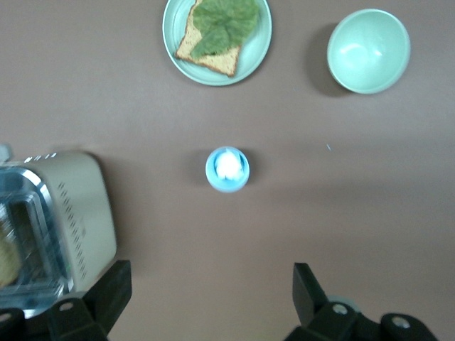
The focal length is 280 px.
Query: gripper pushed 50 centimetres where it points... still short of the toaster at (53, 227)? Answer yes or no.
Result: No.
Query: Side offset from my fingertips to the toaster at (53, 227), in cm?
Result: left 26.0
